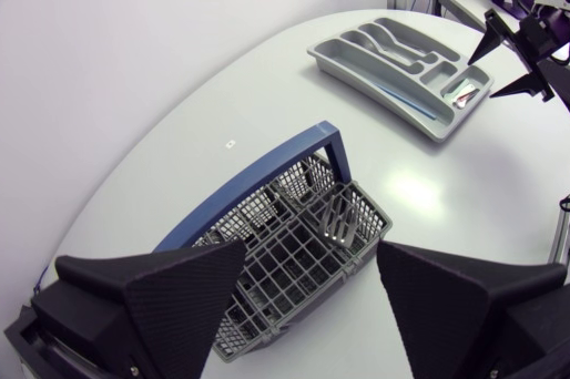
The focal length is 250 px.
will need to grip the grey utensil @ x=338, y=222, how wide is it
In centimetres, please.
~3.5 cm.

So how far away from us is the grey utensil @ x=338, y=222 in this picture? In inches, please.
~9.6 in.

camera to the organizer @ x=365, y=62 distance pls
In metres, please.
~0.514 m.

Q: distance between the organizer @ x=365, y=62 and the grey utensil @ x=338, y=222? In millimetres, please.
~419 mm.

